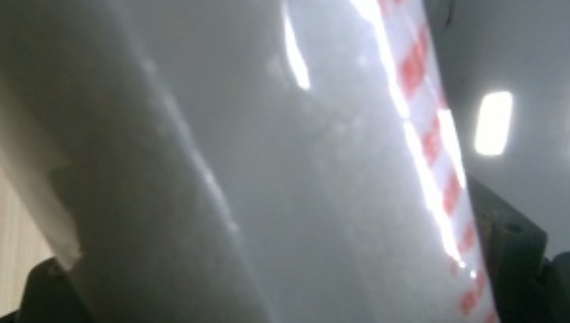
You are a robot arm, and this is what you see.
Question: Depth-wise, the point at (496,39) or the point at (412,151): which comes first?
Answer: Of the point at (496,39) and the point at (412,151), the camera is closer to the point at (412,151).

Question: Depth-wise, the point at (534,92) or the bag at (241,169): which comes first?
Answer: Of the point at (534,92) and the bag at (241,169), the camera is closer to the bag at (241,169).

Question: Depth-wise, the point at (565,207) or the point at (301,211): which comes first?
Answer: Of the point at (565,207) and the point at (301,211), the camera is closer to the point at (301,211).

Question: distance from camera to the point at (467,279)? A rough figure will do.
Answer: The distance between the camera and the point at (467,279) comes out to 67 mm.

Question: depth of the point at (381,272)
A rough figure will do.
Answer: Along the camera's viewing axis, the point at (381,272) is 60 mm out.

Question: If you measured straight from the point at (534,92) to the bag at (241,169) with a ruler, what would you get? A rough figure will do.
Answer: The direct distance between the point at (534,92) and the bag at (241,169) works out to 1777 mm.

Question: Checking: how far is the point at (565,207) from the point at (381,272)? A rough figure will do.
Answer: The point at (381,272) lies at a distance from the point at (565,207) of about 1779 mm.

